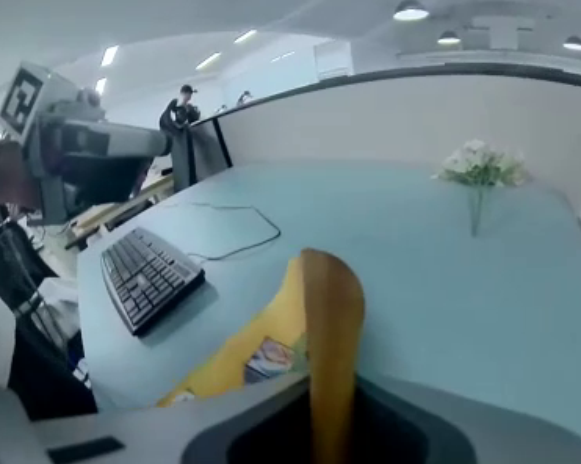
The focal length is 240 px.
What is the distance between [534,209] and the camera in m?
0.30

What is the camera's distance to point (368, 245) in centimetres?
34.0

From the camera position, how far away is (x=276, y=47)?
16.055 feet

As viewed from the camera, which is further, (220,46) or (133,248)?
(220,46)

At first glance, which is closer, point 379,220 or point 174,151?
point 379,220

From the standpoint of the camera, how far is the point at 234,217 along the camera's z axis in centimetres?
56.7

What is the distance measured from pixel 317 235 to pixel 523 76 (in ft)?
1.92

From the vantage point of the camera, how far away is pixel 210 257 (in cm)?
43.0

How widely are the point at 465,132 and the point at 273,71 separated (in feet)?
19.94

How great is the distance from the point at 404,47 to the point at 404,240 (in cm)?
661.6

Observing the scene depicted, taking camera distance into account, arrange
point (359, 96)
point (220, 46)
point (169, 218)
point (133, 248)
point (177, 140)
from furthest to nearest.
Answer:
point (220, 46) → point (177, 140) → point (169, 218) → point (359, 96) → point (133, 248)

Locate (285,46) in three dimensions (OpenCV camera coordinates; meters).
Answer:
(-0.267, -4.289, 4.809)

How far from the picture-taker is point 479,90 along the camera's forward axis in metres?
0.40

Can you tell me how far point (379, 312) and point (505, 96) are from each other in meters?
0.57

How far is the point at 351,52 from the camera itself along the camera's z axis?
4349 mm

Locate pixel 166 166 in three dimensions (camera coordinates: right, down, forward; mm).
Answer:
(-927, -486, 1701)

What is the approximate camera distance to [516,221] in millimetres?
286

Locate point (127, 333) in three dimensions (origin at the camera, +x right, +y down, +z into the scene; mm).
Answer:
(-251, 144, 313)

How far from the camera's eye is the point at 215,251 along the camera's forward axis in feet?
1.47

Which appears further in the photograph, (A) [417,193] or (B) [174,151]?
(B) [174,151]

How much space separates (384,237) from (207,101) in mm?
6935

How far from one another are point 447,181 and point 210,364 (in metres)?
0.57

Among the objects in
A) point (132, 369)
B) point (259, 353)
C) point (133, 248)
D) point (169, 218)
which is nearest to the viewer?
point (259, 353)
